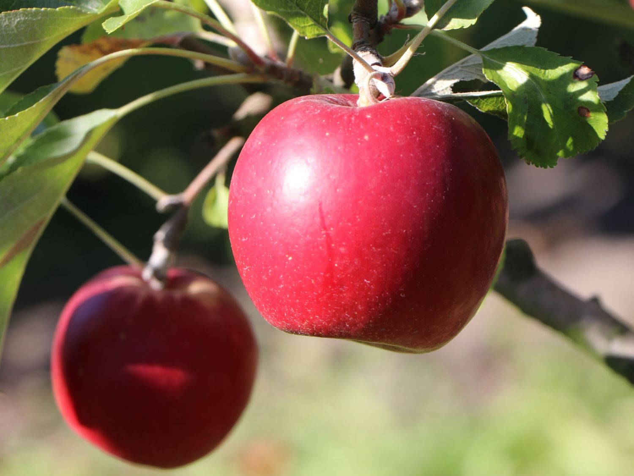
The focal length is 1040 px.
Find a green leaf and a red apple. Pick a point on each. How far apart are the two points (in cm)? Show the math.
Green leaf: pixel (546, 103), depth ≈ 26.9 cm
Red apple: pixel (367, 220), depth ≈ 26.2 cm
Gap across the image ≈ 5.5 cm
Depth gap = 26.9 − 26.2 = 0.7 cm
Distance = √(gap across the image² + depth gap²) = √(5.5² + 0.7²) = 5.5 cm
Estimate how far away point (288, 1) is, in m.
0.272
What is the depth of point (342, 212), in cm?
26.2
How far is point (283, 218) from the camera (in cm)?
26.7
